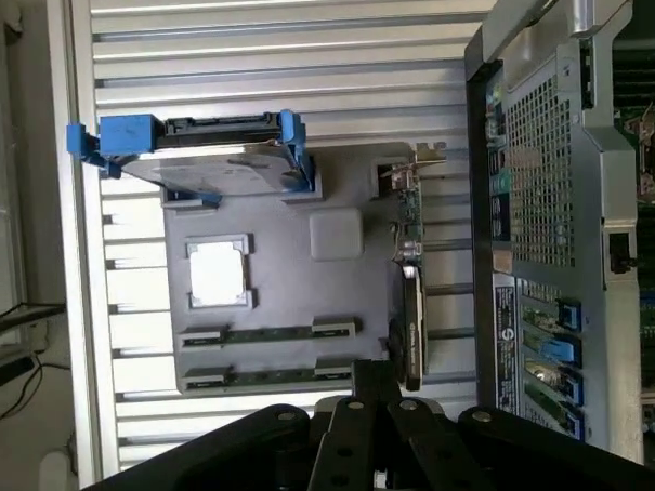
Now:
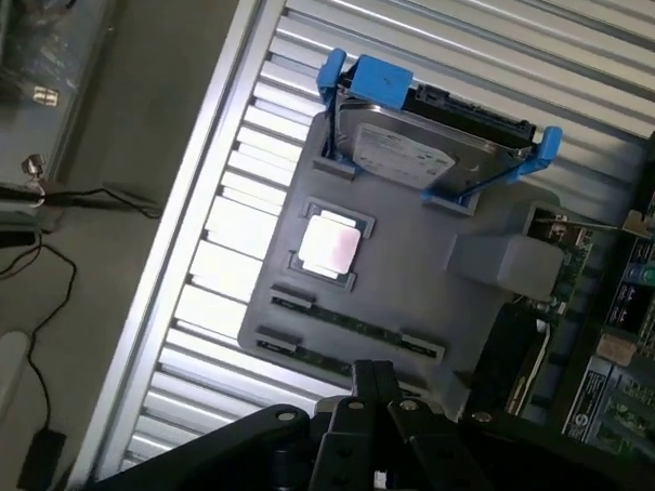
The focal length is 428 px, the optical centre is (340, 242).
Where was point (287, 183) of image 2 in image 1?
[162, 234]
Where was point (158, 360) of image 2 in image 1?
[118, 436]
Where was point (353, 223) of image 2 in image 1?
[230, 246]
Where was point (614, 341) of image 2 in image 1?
[499, 254]
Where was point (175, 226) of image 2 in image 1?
[84, 312]
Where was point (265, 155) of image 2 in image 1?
[135, 217]
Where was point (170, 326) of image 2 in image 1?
[116, 401]
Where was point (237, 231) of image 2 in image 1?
[138, 294]
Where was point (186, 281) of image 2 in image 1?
[114, 356]
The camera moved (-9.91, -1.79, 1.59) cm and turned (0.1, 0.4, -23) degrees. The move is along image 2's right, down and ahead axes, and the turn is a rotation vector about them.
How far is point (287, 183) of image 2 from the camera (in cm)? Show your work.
In image 1: (162, 234)
Lens distortion: small
With the camera's turn undone = (162, 234) rotated by (-0.1, -0.4, 23) degrees = (176, 165)
Disparity in x = 176 - 287 = -111 px
Pixels from centre = 176 - 340 = -164 px
Depth = (focal length * move right - pixels from centre * move ahead) / disparity = (428 * (-9.91) - (-164) * 1.59) / (-111) = (-4241.48 - (-260.76)) / (-111) = -3980.72 / (-111) = 35.9 cm
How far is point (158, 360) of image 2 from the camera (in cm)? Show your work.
In image 1: (118, 436)
Lens distortion: small
With the camera's turn undone = (118, 436) rotated by (-0.1, -0.4, 23) degrees = (55, 334)
Disparity in x = 55 - 158 = -103 px
Pixels from centre = 55 - 340 = -285 px
Depth = (focal length * move right - pixels from centre * move ahead) / disparity = (428 * (-9.91) - (-285) * 1.59) / (-103) = (-4241.48 - (-453.15)) / (-103) = -3788.33 / (-103) = 36.8 cm
